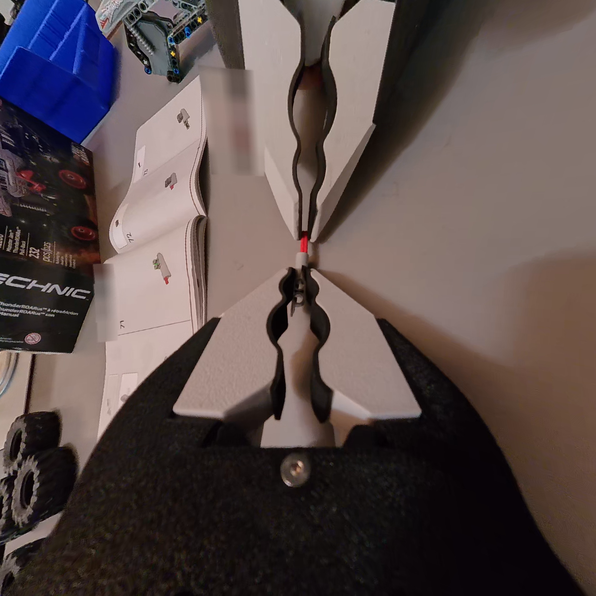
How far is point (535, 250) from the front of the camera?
106 mm

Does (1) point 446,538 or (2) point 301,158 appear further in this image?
(2) point 301,158

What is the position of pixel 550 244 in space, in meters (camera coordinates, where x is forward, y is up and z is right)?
(0.104, 0.022, 0.105)

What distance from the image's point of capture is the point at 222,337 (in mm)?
88

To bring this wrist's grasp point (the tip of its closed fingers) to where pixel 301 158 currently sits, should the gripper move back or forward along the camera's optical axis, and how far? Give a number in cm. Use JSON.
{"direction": "forward", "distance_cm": 2.9}

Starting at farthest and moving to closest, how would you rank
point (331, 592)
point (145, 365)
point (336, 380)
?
point (145, 365) > point (336, 380) > point (331, 592)

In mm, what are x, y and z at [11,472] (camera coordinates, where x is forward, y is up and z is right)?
(237, -165, -271)

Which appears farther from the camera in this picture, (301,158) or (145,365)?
(145,365)

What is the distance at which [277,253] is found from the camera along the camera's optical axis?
17.3 cm

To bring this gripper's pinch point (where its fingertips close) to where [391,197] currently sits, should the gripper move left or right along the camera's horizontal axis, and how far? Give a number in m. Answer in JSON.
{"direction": "right", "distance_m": 0.053}

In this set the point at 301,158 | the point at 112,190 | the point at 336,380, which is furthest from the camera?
the point at 112,190

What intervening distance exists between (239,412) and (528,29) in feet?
0.720

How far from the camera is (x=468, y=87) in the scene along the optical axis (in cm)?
13.4

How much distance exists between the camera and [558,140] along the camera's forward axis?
0.362 feet

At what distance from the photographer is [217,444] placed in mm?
59

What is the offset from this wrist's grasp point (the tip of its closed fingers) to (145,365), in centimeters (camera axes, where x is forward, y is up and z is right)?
(5.9, -7.2, -12.9)

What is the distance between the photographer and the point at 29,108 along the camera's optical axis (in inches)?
14.65

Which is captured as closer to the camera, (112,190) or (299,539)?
(299,539)

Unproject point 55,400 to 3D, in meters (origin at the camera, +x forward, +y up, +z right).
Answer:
(0.279, -0.115, -0.270)

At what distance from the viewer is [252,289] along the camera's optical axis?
17.7 cm

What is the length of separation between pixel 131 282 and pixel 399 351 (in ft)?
0.774

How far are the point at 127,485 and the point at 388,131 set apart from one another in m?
0.194

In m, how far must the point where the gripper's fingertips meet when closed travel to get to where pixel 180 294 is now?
0.105

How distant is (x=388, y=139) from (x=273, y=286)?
11.7cm

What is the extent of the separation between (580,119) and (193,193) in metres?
0.239

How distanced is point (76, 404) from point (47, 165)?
0.296 m

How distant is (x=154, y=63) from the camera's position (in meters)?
0.289
